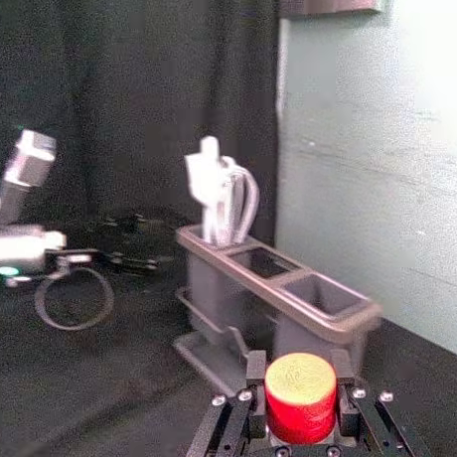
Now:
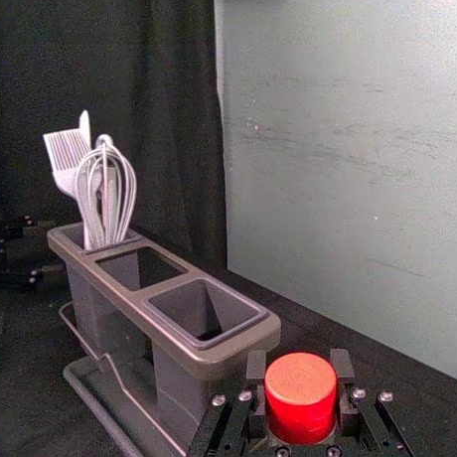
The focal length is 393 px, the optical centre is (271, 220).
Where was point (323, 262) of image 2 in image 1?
[367, 270]
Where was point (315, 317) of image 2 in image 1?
hidden
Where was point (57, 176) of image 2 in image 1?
[194, 188]
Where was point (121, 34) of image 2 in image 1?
[199, 56]
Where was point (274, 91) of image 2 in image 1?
[332, 112]
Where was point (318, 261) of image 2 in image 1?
[363, 269]
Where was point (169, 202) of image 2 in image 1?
hidden
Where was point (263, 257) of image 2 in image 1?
[309, 262]
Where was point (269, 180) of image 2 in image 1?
[321, 192]
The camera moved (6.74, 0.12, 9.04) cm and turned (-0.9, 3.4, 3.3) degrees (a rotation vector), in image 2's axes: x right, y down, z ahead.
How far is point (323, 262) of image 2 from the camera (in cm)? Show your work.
Same point in image 1: (367, 270)
Lens distortion: small
With the camera's turn undone = (367, 270) rotated by (0.9, -3.4, -3.3) degrees = (345, 258)
Parallax in x = 345 - 323 = 22 px
Pixels from centre = 345 - 271 = 74 px
Depth = (focal length * move right - pixels from centre * move ahead) / parallax = (393 * 6.74 - 74 * 9.04) / 22 = (2648.82 - 668.96) / 22 = 1979.86 / 22 = 90.0 cm
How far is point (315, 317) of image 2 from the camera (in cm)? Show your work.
Same point in image 1: hidden, so can't triangulate
Depth by eye ~ 51.1 cm
